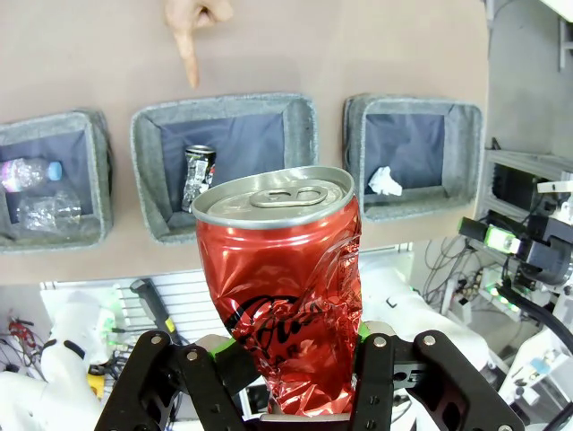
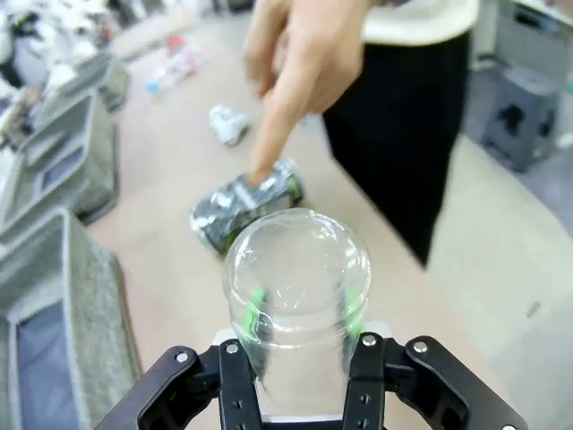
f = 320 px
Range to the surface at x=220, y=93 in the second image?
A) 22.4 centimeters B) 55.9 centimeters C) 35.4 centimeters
B
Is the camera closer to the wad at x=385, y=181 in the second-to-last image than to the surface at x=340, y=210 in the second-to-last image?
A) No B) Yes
A
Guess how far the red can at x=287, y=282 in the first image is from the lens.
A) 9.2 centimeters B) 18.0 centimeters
A
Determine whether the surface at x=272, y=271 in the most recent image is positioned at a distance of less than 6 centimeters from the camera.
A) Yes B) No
B
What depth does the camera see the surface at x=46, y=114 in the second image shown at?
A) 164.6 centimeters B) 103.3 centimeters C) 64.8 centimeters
C
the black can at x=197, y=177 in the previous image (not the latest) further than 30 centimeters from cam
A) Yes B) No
A
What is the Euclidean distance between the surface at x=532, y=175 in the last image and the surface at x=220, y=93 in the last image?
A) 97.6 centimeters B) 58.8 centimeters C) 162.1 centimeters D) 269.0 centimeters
C
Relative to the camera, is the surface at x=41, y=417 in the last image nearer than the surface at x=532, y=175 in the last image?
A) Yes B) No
A
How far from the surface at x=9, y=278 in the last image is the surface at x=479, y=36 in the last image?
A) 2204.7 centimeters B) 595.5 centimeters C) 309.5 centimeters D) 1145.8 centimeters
C
